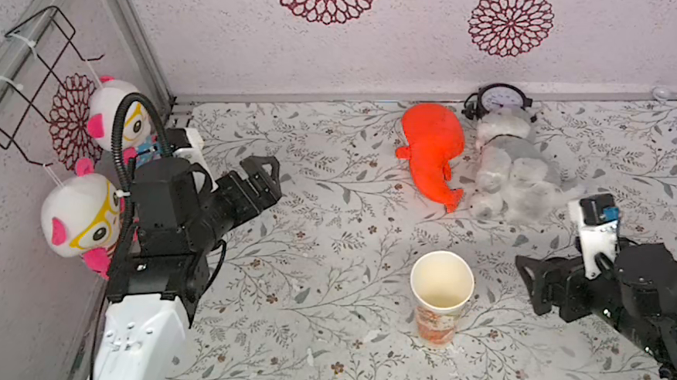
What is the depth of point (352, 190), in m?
1.088
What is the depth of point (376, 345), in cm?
89.8
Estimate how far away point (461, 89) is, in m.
1.268
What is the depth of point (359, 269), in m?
0.983
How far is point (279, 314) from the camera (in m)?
0.930
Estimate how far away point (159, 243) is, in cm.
60.2
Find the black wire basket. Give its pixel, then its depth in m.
(18, 100), 0.769 m
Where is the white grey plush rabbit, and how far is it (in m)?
(514, 181), 0.966 m
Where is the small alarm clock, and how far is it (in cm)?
(490, 96), 121.6 cm
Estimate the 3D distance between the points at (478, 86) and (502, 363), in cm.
59.6
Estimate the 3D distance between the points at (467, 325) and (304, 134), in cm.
51.0
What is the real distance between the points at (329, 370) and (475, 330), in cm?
23.5
